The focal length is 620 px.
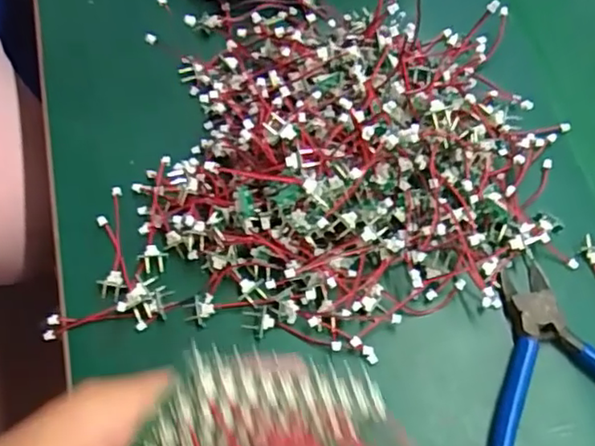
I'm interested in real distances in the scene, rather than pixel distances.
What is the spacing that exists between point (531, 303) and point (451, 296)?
38mm

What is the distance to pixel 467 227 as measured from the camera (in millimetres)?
329

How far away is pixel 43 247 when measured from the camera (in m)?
0.52

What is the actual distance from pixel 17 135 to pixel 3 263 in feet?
0.39

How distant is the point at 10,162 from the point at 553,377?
1.552ft

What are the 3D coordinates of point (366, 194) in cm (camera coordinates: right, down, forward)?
(3.5, -1.4, 32.1)

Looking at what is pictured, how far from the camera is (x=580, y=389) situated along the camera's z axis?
0.30 m

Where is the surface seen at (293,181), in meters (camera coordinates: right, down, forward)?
(-0.002, -0.019, 0.307)

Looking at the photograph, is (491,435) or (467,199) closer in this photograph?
(491,435)

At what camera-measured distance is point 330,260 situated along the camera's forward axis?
31.9 centimetres

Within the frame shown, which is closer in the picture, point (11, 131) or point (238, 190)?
point (238, 190)

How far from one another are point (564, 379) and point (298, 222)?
0.495 feet

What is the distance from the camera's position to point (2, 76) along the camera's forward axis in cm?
57.7

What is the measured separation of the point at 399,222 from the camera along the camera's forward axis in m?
0.33

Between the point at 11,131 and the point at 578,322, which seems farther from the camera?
the point at 11,131

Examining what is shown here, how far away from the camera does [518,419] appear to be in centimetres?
29.0

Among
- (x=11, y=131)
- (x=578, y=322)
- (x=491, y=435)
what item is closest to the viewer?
(x=491, y=435)

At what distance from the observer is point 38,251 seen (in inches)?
20.63

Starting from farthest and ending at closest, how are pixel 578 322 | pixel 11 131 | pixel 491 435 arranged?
pixel 11 131, pixel 578 322, pixel 491 435

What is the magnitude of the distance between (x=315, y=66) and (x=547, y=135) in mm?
138

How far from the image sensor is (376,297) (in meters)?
0.32

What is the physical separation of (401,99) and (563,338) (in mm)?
146

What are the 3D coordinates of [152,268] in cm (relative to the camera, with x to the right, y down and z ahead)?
(-7.8, 2.5, 32.8)
